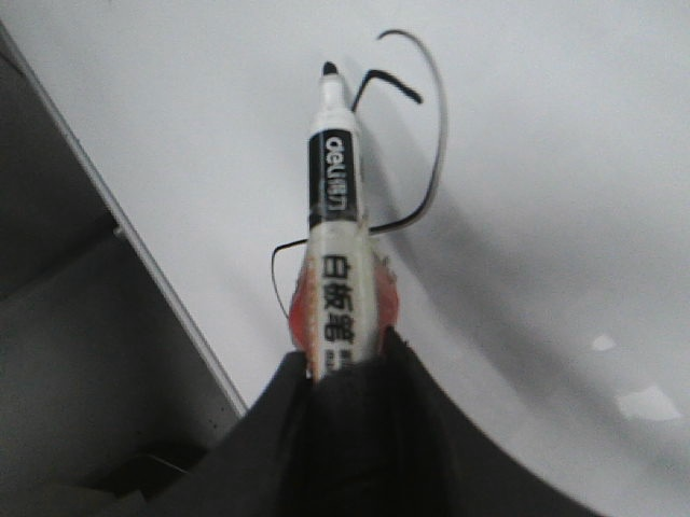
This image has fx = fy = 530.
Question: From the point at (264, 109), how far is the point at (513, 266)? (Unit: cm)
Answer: 11 cm or so.

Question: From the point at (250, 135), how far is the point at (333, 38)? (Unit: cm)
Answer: 7 cm or so.

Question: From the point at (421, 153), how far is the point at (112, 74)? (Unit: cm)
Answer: 22 cm or so.

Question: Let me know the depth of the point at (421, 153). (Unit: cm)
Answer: It's 15 cm away.

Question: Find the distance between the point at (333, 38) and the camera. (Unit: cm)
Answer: It's about 16 cm away.

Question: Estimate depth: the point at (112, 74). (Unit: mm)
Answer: The point at (112, 74) sits about 302 mm away.

